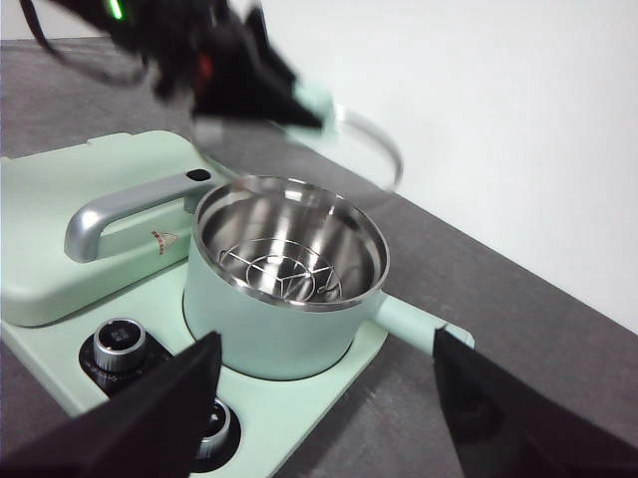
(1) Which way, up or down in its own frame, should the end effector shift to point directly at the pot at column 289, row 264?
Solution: Down.
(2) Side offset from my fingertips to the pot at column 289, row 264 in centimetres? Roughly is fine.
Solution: Left: 3 centimeters.
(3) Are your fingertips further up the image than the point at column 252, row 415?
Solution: Yes.
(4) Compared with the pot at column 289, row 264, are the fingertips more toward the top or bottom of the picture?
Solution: Bottom.
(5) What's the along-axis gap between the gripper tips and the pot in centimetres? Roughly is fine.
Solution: Roughly 27 centimeters.
